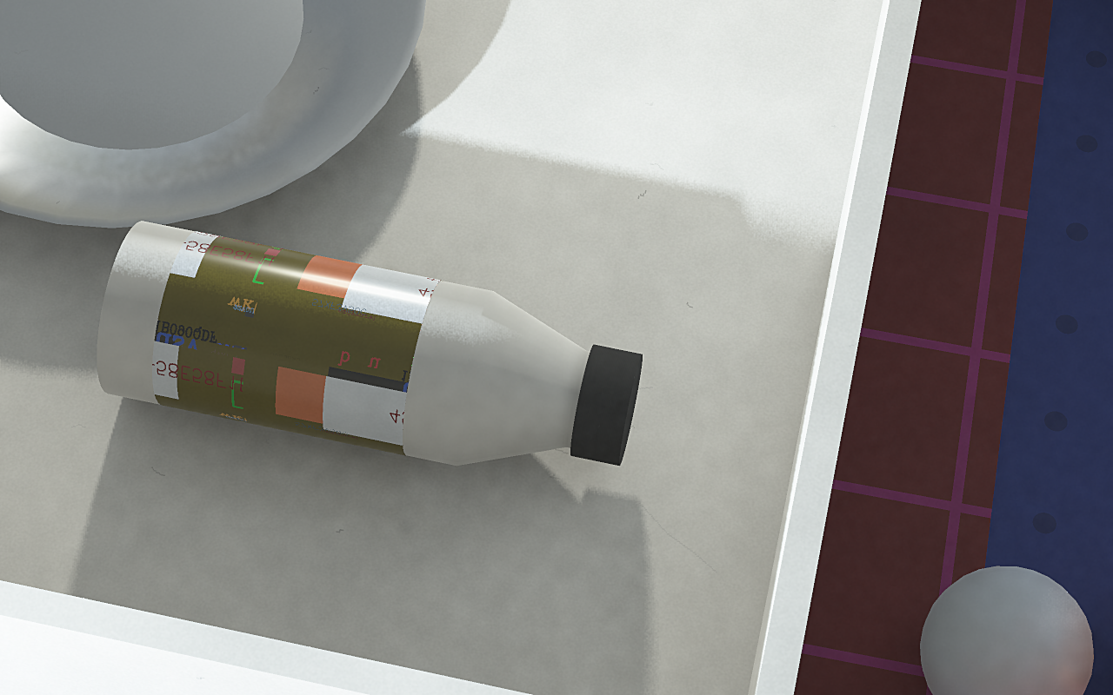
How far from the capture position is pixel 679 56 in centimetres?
73.9

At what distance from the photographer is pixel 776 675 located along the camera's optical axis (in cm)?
50.8

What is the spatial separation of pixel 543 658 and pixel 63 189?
19.1 cm

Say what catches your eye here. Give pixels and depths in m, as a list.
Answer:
- bottle [352, 354]: 0.631 m

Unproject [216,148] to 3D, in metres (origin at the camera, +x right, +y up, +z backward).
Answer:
(-0.098, 0.057, -0.707)

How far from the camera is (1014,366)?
0.689 metres

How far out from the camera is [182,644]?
20.01 inches

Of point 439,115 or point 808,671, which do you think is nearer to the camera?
point 808,671

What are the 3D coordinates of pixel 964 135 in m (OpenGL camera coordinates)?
(0.121, 0.062, -0.729)

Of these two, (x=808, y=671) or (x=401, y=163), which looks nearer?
(x=808, y=671)

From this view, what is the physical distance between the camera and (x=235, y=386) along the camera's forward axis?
63.8 centimetres

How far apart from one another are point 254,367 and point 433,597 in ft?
0.250

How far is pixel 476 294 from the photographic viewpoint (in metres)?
0.643

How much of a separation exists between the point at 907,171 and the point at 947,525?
0.116 metres

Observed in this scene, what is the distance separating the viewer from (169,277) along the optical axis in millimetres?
638

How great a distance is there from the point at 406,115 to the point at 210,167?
0.204 feet

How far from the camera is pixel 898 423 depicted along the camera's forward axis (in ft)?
2.222

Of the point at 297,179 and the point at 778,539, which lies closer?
the point at 778,539
